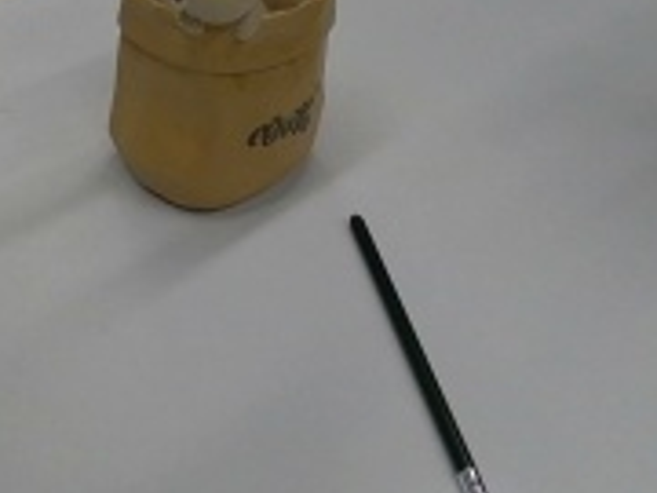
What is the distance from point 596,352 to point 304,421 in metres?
0.11

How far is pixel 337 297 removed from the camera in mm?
284

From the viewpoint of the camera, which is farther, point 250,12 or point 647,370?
point 647,370

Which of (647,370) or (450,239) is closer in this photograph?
(647,370)

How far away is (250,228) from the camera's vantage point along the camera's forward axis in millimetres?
304

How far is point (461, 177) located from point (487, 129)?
0.130 ft

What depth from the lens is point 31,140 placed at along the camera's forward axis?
325mm

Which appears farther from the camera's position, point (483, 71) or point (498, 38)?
point (498, 38)

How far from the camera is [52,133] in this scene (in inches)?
12.99

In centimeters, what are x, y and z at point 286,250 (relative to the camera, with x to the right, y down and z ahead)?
(-1.6, 0.2, 29.8)

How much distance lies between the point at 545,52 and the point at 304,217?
7.49 inches

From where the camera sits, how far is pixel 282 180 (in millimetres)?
328

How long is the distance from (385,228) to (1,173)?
15.4cm

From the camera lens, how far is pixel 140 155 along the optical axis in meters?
0.29

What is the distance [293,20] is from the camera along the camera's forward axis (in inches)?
10.76

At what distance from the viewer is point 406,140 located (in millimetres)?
359

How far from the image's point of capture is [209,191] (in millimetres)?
296

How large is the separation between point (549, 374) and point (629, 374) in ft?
0.09

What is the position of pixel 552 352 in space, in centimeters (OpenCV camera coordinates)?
(7.6, 3.7, 28.0)

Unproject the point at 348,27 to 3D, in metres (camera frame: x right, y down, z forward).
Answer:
(0.009, -0.114, 0.427)

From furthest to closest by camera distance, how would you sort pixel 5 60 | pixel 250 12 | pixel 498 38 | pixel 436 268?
pixel 498 38
pixel 5 60
pixel 436 268
pixel 250 12

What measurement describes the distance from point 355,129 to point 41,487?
0.692ft

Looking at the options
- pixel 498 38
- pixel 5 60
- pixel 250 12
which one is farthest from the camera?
pixel 498 38
